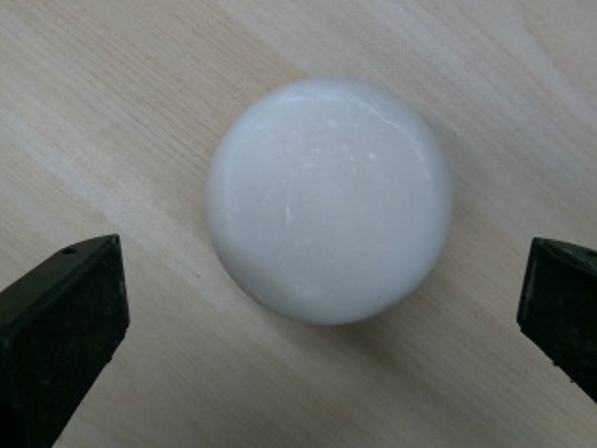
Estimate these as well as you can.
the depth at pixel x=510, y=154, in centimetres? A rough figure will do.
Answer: About 13 cm.
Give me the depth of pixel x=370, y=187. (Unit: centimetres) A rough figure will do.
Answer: About 10 cm.
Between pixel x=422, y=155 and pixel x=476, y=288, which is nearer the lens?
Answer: Pixel x=422, y=155.
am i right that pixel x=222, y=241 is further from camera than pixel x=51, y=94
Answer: No.
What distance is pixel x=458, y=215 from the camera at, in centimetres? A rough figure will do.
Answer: About 13 cm.
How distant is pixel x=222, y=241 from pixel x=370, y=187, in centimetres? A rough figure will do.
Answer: About 4 cm.
